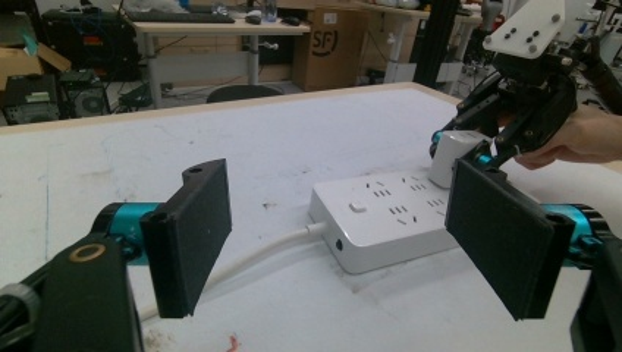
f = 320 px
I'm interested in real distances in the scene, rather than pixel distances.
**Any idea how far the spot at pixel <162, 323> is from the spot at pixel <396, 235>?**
17.3 centimeters

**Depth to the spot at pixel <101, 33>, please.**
219.2 centimeters

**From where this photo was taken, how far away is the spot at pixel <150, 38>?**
156.1 centimeters

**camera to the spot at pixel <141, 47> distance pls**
233.4 centimeters

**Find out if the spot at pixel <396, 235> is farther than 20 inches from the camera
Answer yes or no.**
no

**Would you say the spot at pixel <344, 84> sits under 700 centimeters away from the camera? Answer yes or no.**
yes

